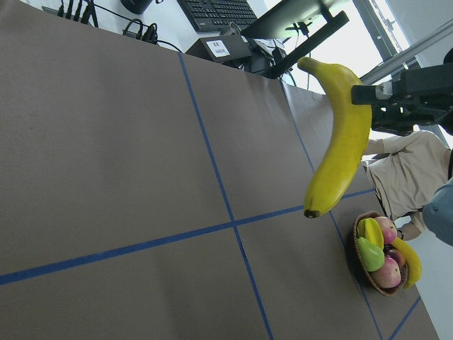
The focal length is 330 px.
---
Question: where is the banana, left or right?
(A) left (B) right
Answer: (B)

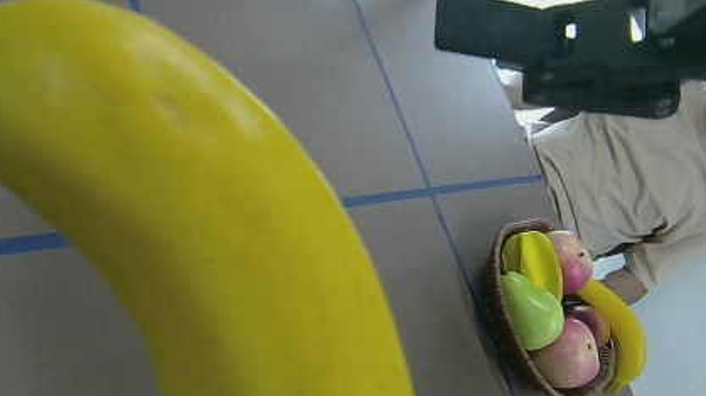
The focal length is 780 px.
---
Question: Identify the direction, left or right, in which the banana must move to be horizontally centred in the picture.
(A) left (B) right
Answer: (B)

